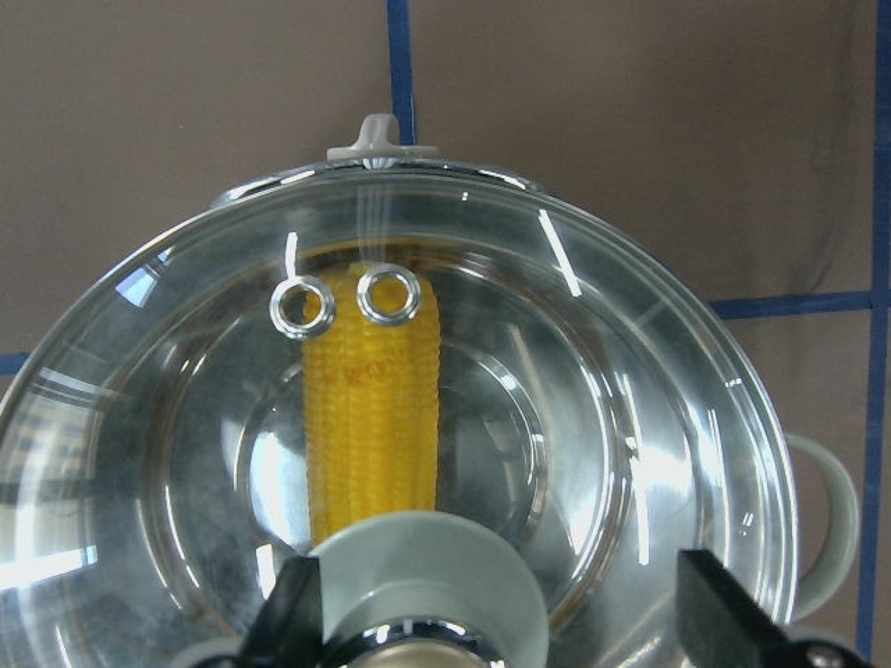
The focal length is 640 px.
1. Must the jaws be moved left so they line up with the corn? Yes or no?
yes
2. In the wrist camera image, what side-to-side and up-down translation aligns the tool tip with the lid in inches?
1.6in left, 2.0in up
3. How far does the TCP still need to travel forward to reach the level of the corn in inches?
2.7in
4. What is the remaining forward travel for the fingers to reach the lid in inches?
2.7in
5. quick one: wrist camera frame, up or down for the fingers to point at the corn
up
